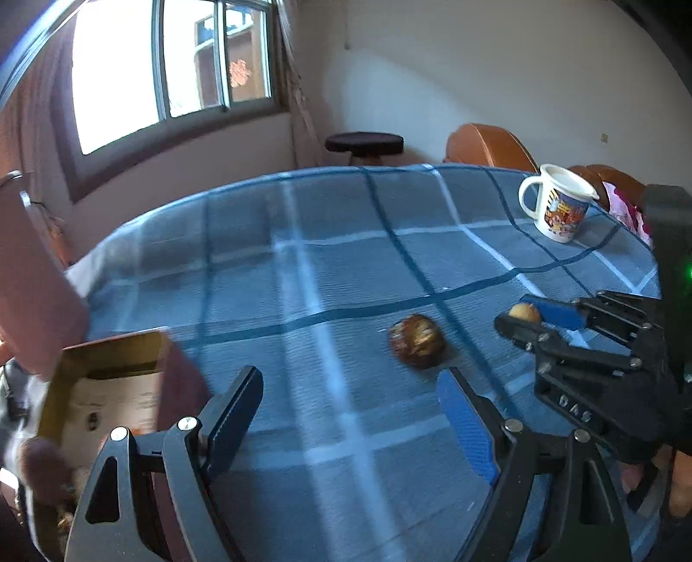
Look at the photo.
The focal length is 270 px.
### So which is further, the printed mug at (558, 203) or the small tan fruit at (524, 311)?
the printed mug

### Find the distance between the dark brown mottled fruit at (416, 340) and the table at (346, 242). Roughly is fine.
151 mm

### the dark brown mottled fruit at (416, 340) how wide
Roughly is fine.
36 mm

